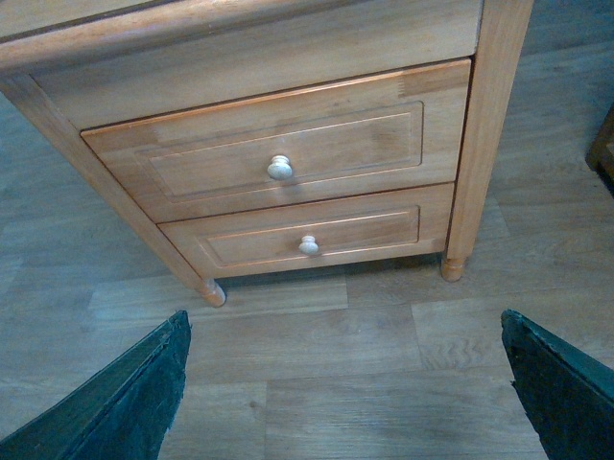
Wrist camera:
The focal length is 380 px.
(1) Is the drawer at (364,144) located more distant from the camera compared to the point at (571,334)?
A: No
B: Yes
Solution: A
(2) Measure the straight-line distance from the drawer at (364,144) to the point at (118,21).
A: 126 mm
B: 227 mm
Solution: B
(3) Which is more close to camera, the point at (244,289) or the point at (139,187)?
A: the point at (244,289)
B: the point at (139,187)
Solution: B
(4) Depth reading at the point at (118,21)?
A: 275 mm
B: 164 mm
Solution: A
